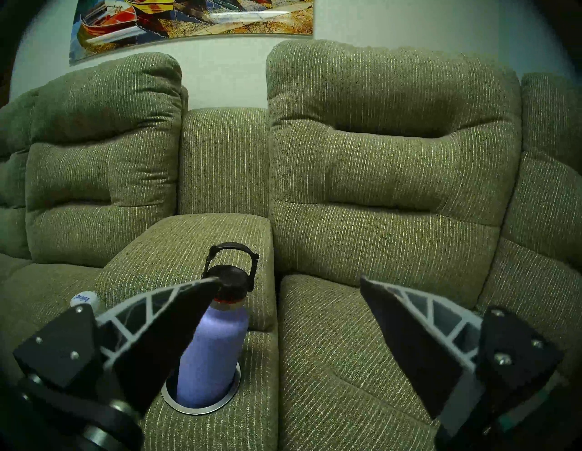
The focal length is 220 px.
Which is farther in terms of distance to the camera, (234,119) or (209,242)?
(234,119)

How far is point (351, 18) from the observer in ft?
2.610

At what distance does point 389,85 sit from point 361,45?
0.547 m

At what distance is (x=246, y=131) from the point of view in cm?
69.6

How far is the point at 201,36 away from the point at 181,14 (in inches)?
5.83

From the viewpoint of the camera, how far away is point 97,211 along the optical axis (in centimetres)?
58.1

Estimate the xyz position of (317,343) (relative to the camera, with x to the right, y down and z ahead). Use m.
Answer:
(0.055, 0.223, 0.387)

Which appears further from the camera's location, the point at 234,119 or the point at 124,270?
the point at 234,119

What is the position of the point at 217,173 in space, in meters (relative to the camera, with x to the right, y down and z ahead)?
(-0.221, -0.151, 0.690)

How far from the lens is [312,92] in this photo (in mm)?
551

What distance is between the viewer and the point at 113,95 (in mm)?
522

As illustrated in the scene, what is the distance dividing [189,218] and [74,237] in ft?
1.282

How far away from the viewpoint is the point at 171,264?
36.7 centimetres

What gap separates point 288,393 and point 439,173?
53.2 cm

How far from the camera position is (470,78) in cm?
42.7

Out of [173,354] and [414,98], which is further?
[414,98]

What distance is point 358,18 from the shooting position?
793mm

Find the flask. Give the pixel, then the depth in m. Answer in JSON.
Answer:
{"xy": [214, 353], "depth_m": 0.229}
